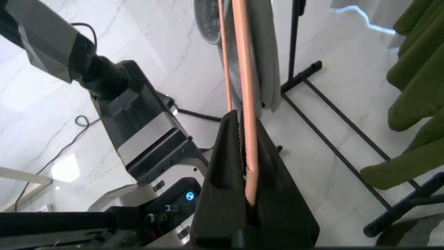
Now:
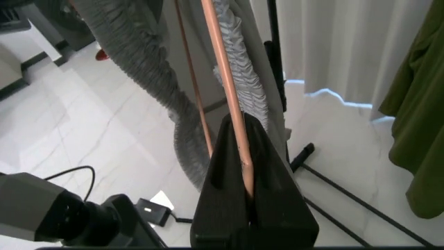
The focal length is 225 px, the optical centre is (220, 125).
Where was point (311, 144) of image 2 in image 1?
[319, 62]
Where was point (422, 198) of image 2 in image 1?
[399, 110]
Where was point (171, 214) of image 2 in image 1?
[173, 104]
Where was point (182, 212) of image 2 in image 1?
[184, 104]
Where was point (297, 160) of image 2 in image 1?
[301, 75]
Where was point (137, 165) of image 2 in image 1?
[145, 57]
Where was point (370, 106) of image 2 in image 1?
[393, 32]
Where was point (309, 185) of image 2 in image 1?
[306, 100]
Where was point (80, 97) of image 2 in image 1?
out of view
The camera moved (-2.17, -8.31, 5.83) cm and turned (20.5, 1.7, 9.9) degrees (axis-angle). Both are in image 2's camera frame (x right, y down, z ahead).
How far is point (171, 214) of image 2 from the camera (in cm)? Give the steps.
In image 1: (173, 104)
Lens distortion: small
Without the rotation = (173, 104) rotated by (-20.5, -1.7, -9.9) degrees = (168, 195)
Disparity in y = 195 − 214 = -19 px
Pixels from centre = 195 − 125 = 70 px
Depth = (focal length × move down − pixels from centre × move ahead) ÷ disparity = (225 × (-8.31) − 70 × 5.83) ÷ (-19) = (-1869.75 − 408.1) ÷ (-19) = -2277.85 ÷ (-19) = 119.9 cm
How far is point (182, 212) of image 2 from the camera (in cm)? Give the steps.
In image 1: (184, 104)
Lens distortion: small
Without the rotation = (184, 104) rotated by (-20.5, -1.7, -9.9) degrees = (180, 193)
Disparity in y = 193 − 212 = -19 px
Pixels from centre = 193 − 125 = 68 px
Depth = (focal length × move down − pixels from centre × move ahead) ÷ disparity = (225 × (-8.31) − 68 × 5.83) ÷ (-19) = (-1869.75 − 396.44) ÷ (-19) = -2266.19 ÷ (-19) = 119.3 cm
